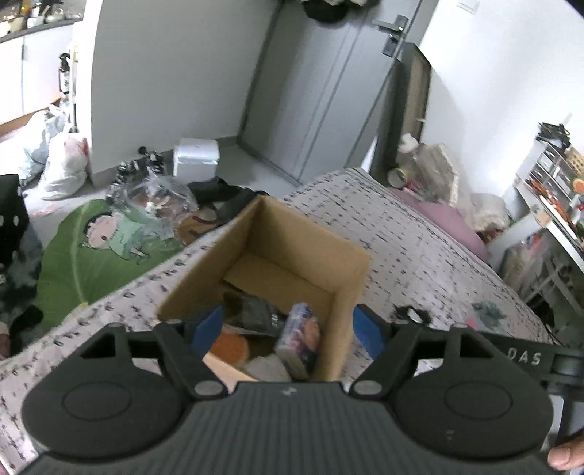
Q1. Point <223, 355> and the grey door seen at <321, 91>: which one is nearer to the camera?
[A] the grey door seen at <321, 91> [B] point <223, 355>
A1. [B]

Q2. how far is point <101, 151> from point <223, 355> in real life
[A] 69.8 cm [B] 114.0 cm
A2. [B]

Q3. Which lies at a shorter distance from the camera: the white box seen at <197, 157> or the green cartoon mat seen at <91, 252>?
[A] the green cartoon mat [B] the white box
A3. [A]

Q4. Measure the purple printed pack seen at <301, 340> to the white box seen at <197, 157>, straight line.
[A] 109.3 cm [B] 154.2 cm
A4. [A]

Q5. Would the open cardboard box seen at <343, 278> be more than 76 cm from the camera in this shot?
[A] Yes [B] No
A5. [B]

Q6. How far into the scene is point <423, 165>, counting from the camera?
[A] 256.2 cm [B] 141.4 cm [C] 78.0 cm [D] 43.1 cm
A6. [C]

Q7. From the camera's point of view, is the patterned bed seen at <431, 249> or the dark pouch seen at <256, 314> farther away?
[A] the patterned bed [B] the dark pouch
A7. [A]

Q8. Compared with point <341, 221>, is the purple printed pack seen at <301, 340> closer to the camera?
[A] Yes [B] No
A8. [A]

